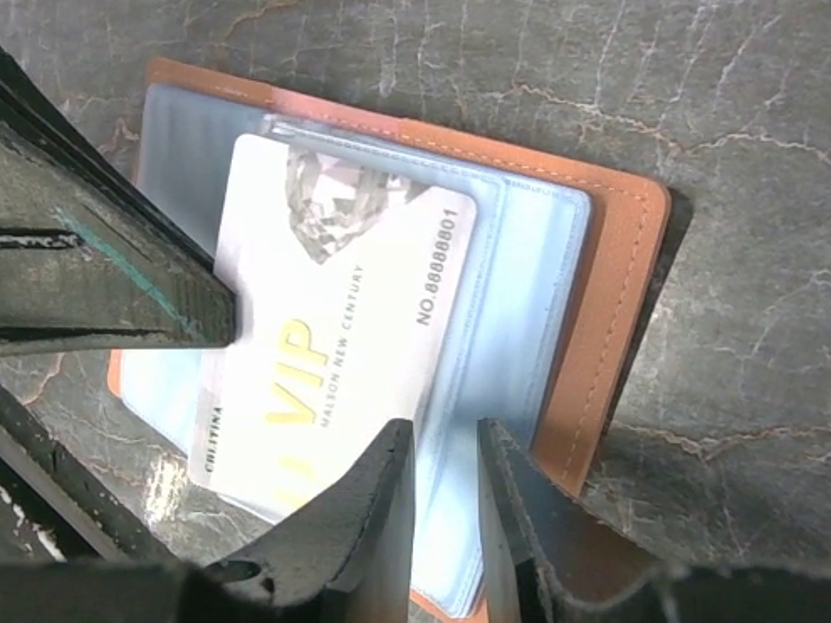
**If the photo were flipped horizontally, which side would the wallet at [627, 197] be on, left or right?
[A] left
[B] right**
A

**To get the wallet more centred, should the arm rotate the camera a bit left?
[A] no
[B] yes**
A

